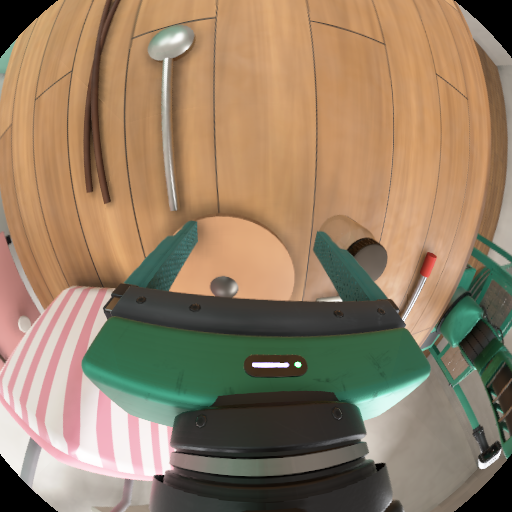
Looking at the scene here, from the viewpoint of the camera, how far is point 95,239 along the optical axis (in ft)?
0.719

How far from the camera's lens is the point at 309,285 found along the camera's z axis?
0.269 m

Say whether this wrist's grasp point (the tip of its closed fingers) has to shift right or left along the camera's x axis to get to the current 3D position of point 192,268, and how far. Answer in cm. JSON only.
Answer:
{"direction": "left", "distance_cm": 7.8}

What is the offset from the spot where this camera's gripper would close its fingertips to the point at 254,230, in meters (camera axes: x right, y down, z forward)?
(-0.003, -0.006, 0.005)

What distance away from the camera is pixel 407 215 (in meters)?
0.223

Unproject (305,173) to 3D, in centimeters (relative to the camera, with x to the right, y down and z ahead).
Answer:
(5.5, -9.1, 19.8)

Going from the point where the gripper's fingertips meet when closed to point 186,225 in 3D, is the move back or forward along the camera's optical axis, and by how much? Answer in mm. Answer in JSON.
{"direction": "back", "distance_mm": 25}

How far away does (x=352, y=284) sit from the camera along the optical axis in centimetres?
12.5

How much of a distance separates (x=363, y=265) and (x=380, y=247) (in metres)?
0.024

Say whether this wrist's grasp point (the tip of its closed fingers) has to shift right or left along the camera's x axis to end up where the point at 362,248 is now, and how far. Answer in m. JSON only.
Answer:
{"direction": "right", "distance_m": 0.093}

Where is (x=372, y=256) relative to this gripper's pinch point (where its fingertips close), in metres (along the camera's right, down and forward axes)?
(0.107, 0.022, -0.049)

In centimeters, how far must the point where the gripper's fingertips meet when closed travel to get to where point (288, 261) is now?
5.4

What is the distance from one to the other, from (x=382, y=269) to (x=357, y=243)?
4.1cm

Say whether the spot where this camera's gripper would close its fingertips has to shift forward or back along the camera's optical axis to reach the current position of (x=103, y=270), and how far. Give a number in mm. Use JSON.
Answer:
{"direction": "forward", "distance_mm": 37}

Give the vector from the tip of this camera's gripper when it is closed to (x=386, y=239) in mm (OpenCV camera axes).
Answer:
(189, -2, 33)

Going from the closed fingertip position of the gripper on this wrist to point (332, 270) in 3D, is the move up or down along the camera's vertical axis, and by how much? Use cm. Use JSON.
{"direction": "down", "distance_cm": 3.4}

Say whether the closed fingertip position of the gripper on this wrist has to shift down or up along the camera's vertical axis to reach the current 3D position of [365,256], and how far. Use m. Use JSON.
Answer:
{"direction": "down", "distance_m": 0.022}

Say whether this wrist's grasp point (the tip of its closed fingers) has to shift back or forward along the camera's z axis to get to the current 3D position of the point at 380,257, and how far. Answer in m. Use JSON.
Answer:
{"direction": "back", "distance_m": 0.048}

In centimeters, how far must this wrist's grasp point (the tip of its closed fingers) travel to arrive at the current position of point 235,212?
3.8
